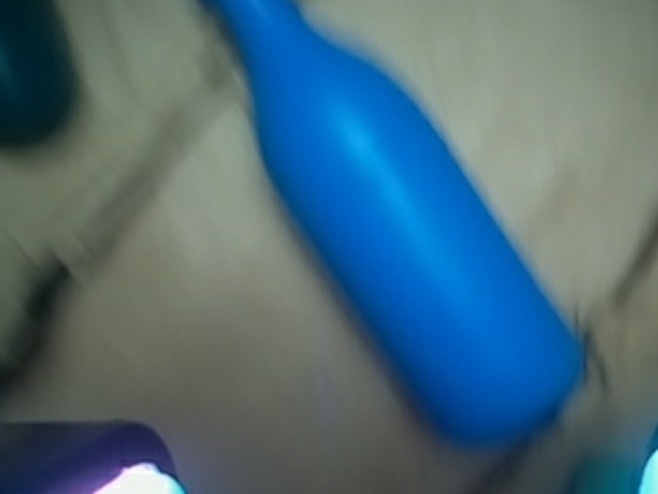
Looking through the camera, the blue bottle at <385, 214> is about 10.7 centimeters away.
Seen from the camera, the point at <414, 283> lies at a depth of 10.7 centimeters.
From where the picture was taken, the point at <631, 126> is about 12.8 centimeters away.
